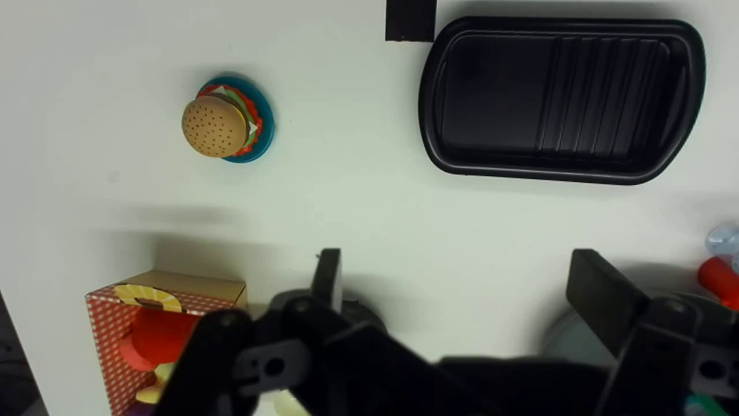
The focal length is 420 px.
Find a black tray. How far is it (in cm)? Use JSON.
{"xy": [491, 93], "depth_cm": 44.1}
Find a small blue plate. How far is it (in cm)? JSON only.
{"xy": [265, 130], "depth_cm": 48.9}
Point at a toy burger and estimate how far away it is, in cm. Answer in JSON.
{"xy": [213, 126], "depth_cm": 44.1}
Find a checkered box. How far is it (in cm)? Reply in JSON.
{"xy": [104, 335], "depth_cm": 53.7}
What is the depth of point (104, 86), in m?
0.513
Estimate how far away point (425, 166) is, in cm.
48.7
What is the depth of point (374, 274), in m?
0.553
